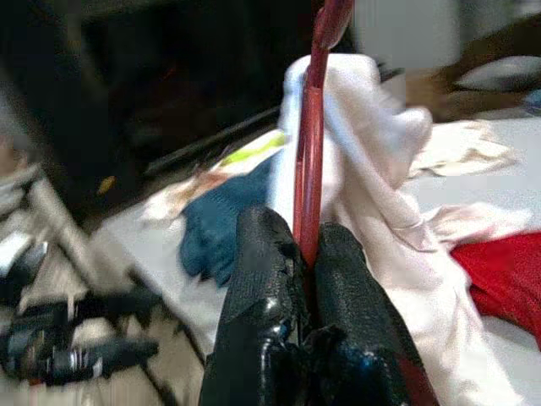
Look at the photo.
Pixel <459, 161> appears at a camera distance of 57.7 cm.
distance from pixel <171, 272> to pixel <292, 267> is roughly 51.2 cm
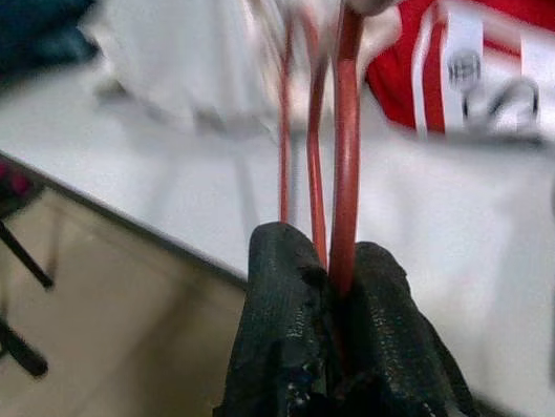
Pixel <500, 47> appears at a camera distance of 20.8 cm.
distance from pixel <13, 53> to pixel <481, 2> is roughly 37.0 cm
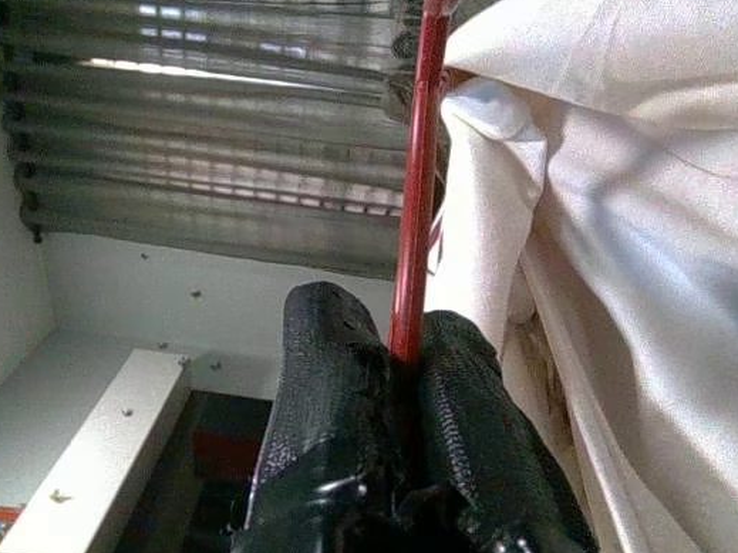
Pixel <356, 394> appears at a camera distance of 6.4 cm.
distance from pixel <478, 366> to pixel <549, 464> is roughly 1.5 cm
